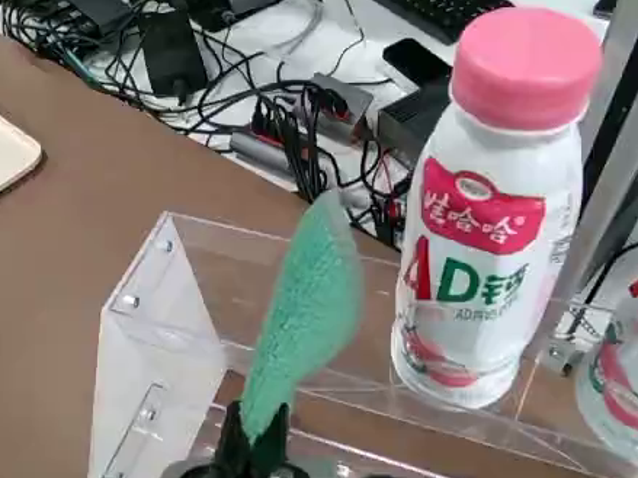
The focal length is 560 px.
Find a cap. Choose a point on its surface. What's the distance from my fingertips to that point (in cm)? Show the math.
Where the fingertips would meet: pixel (261, 427), depth ≈ 15.6 cm
Cap: pixel (528, 61), depth ≈ 15.4 cm
Forward = object depth − fingertip depth = 15.4 − 15.6 = -0.2 cm
Right of the fingertips ≈ 7.3 cm
Down from the fingertips ≈ -10.1 cm
Total distance = √(forward² + right² + down²) = √((-0.2)² + 7.3² + (-10.1)²) = 12.5 cm
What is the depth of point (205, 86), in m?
0.82
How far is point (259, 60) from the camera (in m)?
0.85
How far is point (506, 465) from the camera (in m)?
0.45
